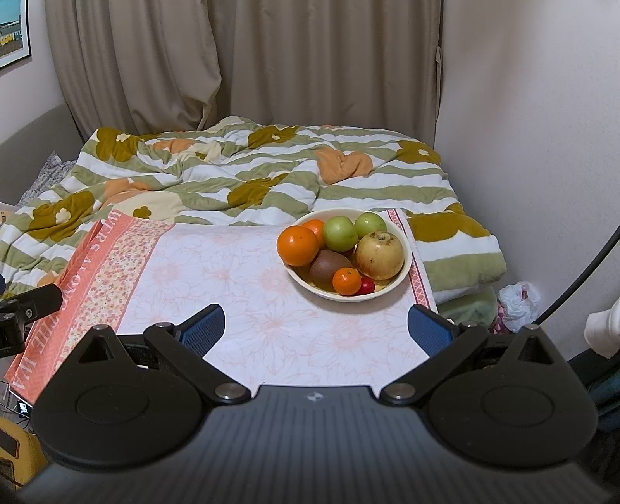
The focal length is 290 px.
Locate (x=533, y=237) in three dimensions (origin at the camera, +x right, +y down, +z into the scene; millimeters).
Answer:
(658, -5, 686)

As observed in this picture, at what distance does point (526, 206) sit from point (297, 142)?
3.055ft

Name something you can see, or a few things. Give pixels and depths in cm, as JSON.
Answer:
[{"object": "small mandarin", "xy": [346, 280], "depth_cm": 36.4}, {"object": "brown kiwi", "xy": [329, 266], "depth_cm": 39.9}, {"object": "plastic bag", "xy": [517, 301], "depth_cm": 67.9}, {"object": "yellowish pear-like fruit", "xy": [380, 255], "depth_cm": 38.9}, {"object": "small red fruit", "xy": [367, 286], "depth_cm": 38.1}, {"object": "floral cloth", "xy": [233, 279], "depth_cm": 43.6}]

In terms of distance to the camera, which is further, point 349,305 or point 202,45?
point 202,45

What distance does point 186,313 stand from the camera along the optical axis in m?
0.387

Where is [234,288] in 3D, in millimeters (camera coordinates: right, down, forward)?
(-120, 75, 424)

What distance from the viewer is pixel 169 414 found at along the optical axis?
4.5 centimetres

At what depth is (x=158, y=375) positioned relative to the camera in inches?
2.22

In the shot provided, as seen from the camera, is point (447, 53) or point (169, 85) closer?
point (447, 53)

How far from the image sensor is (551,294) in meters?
0.591

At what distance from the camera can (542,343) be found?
6.4cm

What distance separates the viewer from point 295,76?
132.0cm

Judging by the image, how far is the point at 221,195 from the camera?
913 mm

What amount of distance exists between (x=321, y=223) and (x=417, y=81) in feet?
4.161

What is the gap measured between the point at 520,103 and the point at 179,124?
1.551 m

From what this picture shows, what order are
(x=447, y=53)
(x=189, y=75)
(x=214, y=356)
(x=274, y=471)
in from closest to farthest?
(x=274, y=471) → (x=214, y=356) → (x=447, y=53) → (x=189, y=75)

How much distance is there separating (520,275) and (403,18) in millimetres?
1251

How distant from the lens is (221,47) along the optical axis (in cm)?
115.0
